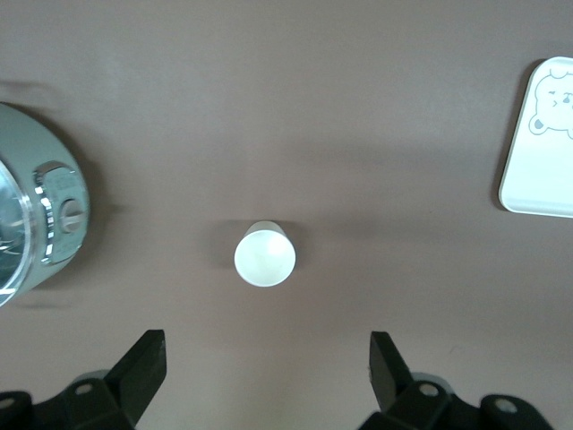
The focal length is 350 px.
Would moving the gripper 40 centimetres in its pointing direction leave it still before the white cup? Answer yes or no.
no

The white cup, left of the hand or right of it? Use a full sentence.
In the photo, the white cup is found to the left of the gripper.

